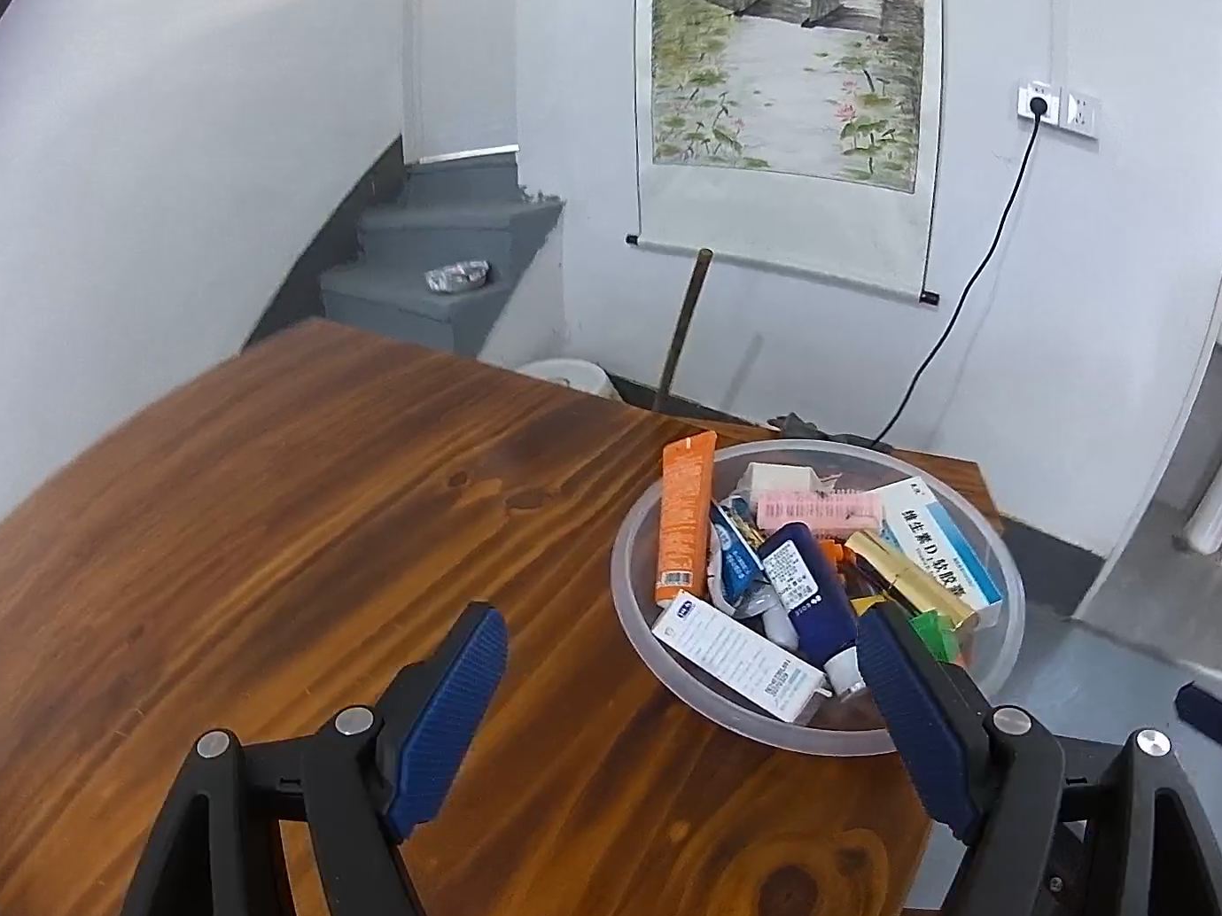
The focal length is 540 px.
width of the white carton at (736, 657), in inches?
That'd be about 1.0 in.

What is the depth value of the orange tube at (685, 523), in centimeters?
Approximately 28.5 cm.

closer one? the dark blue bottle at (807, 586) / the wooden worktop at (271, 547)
Looks like the dark blue bottle.

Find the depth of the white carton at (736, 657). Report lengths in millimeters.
Looks like 209 mm.

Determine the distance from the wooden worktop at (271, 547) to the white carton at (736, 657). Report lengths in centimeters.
approx 33.5 cm

